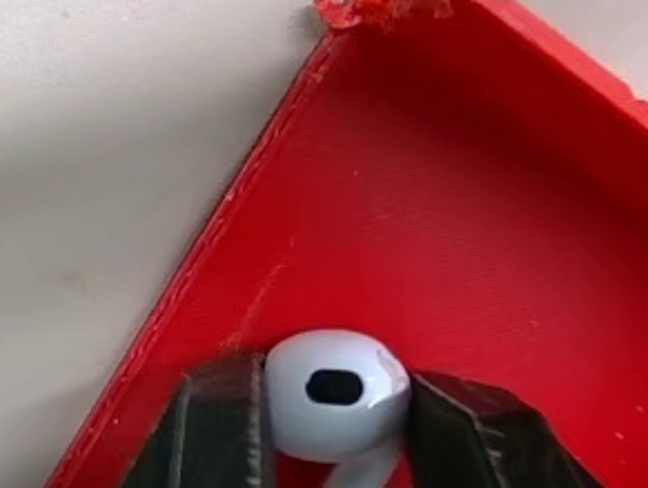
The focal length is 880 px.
[request] how far is it the point at <375, 324> to the point at <148, 47>
I need it in millimeters. A rough figure will do.
[reply] 42 mm.
[request] How far into the scene is the point at <609, 32>, counting from the camera in millimeters? A rough figure will do.
[reply] 105 mm.
[request] depth from camera for the point at <257, 54>
I need it in millimeters. A rough figure will do.
[reply] 99 mm.
